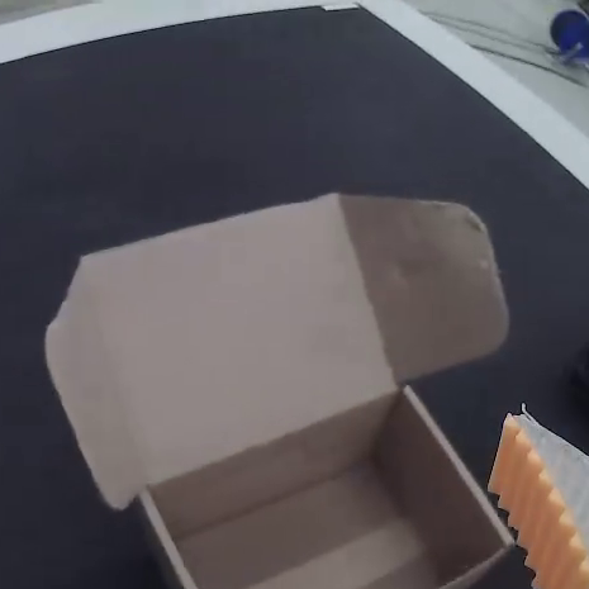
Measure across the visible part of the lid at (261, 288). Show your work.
Actual span ≈ 12.4 cm
Edge pixels: (232, 217), (317, 419)
Span in the image = √((317 − 232)² + (419 − 217)²) = 219 px
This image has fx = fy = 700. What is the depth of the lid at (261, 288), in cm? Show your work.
Depth = focal length × actual span / span in the image = 700 × 12.4 / 219 = 39.6 cm
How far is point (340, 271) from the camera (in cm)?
40.7
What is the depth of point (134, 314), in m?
0.366
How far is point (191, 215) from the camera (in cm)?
64.0
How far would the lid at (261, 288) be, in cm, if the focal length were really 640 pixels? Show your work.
Depth = focal length × actual span / span in the image = 640 × 12.4 / 219 = 36.2 cm
